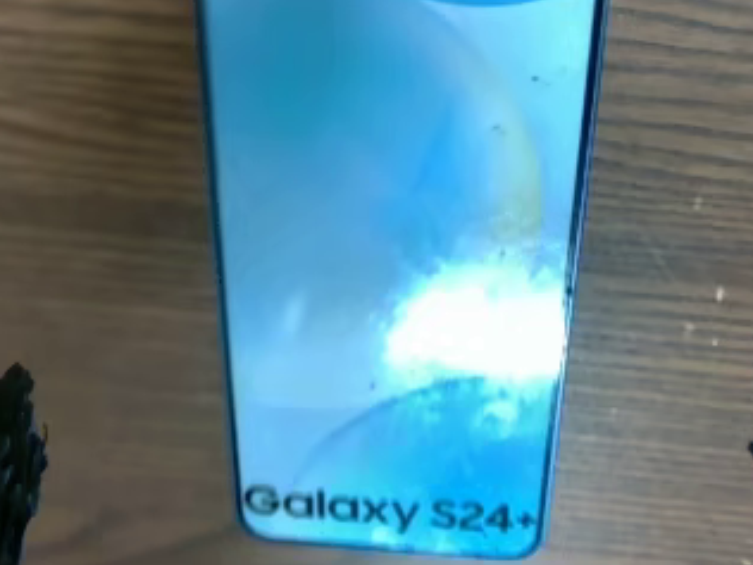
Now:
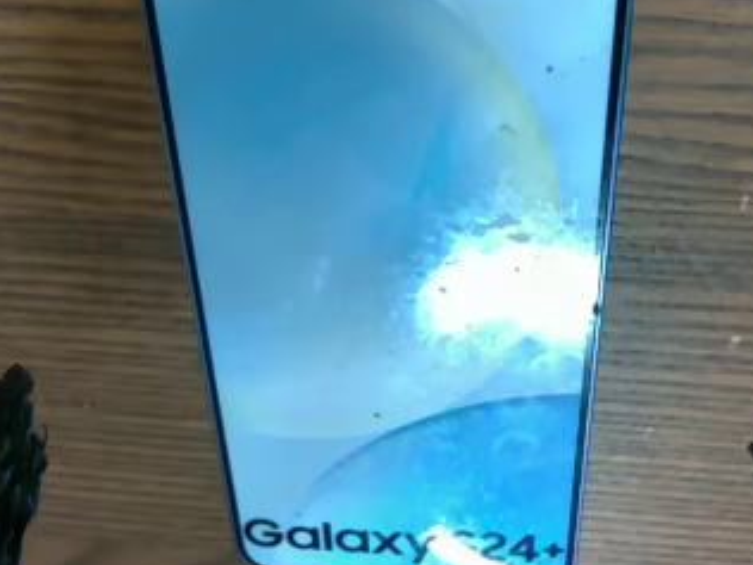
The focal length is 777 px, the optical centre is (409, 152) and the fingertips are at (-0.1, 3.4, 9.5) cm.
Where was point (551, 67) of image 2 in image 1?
[536, 77]
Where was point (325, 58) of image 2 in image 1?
[348, 63]
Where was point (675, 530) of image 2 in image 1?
[635, 508]
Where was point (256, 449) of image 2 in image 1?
[263, 417]
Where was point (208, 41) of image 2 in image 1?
[250, 44]
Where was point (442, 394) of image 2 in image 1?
[430, 369]
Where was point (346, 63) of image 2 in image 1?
[365, 68]
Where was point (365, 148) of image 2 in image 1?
[377, 144]
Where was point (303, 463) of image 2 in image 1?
[304, 431]
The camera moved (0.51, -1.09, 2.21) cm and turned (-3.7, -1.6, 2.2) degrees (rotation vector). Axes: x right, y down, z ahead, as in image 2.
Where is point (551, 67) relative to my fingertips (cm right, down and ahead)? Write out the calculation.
In image 1: (536, 77)
Lens distortion: small
Corrected for the turn = (536, 77) rotated by (3.7, 1.6, -2.2) degrees = (556, 20)
Parallax in y = 20 − 67 = -47 px
Pixels from centre = 20 − 152 = -132 px
Depth = (focal length × move down − pixels from centre × move ahead) / parallax = (777 × (-1.09) − (-132) × 2.21) / (-47) = (-846.93 − (-291.72)) / (-47) = -555.21 / (-47) = 11.8 cm
Right of the camera = (x − centre x) × depth / focal length = (551 − 409) × 11.8 / 777 = 2.2 cm
Down from the camera = (y − centre y) × depth / focal length = (67 − 152) × 11.8 / 777 = -1.3 cm
From the fingertips = (right, down, depth) − fingertips = (2.2, -1.3, 11.8) − (-0.1, 3.4, 9.5) = (2.3, -4.7, 2.3) cm
Between the fingers? no
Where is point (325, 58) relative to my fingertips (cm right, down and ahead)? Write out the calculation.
In image 1: (348, 63)
Lens distortion: small
Corrected for the turn = (348, 63) rotated by (3.7, 1.6, -2.2) degrees = (365, 14)
Parallax in y = 14 − 58 = -44 px
Pixels from centre = 14 − 152 = -138 px
Depth = (focal length × move down − pixels from centre × move ahead) / parallax = (777 × (-1.09) − (-138) × 2.21) / (-44) = (-846.93 − (-304.98)) / (-44) = -541.95 / (-44) = 12.3 cm
Right of the camera = (x − centre x) × depth / focal length = (325 − 409) × 12.3 / 777 = -1.3 cm
Down from the camera = (y − centre y) × depth / focal length = (58 − 152) × 12.3 / 777 = -1.5 cm
From the fingertips = (right, down, depth) − fingertips = (-1.3, -1.5, 12.3) − (-0.1, 3.4, 9.5) = (-1.2, -4.9, 2.8) cm
Between the fingers? no
